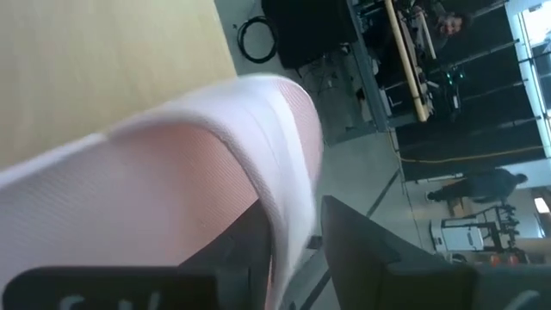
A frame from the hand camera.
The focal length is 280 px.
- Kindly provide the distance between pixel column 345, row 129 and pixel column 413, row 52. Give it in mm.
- 876 mm
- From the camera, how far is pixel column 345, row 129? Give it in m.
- 2.757 m
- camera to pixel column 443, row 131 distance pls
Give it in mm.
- 3812 mm
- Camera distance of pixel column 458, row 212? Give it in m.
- 4.293 m
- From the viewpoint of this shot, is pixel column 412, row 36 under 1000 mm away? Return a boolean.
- false
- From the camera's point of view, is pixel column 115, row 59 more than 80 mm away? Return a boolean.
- true
